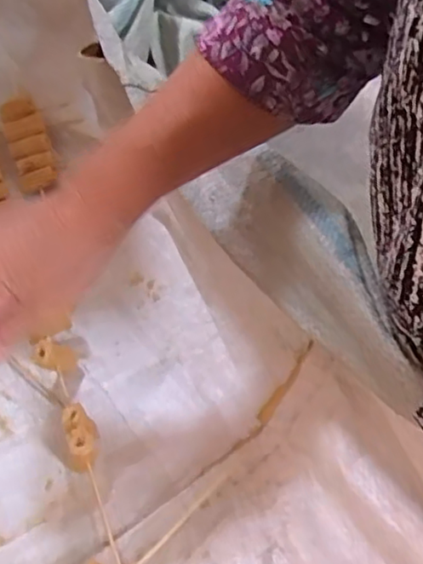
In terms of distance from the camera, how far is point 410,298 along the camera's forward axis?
23.5cm

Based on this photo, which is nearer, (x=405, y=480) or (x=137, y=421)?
(x=405, y=480)

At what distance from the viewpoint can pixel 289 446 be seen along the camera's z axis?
450 millimetres

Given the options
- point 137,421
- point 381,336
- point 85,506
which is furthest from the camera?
point 137,421

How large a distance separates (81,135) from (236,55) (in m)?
0.312

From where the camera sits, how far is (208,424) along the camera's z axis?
478 millimetres

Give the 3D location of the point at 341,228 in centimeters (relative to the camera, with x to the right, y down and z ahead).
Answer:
(7.4, -3.1, 36.2)

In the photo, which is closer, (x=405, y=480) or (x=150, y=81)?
(x=405, y=480)

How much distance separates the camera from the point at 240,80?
0.344 m

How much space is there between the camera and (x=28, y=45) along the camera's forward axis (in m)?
0.632

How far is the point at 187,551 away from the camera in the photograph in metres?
0.427

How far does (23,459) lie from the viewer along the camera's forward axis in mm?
453

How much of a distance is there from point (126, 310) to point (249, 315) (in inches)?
4.48

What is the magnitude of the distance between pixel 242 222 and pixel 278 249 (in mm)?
42

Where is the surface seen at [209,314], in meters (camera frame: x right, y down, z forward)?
(-0.002, 0.027, 0.530)

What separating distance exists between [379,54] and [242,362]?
252 mm

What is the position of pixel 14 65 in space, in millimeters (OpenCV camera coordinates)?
(-213, -235, 647)

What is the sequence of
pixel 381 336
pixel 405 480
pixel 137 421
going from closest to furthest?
pixel 381 336 → pixel 405 480 → pixel 137 421

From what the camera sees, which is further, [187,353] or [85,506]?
[187,353]

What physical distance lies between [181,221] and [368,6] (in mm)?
249

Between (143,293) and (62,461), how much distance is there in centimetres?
16.0

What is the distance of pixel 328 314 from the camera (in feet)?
1.195

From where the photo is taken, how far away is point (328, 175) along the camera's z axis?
0.695m
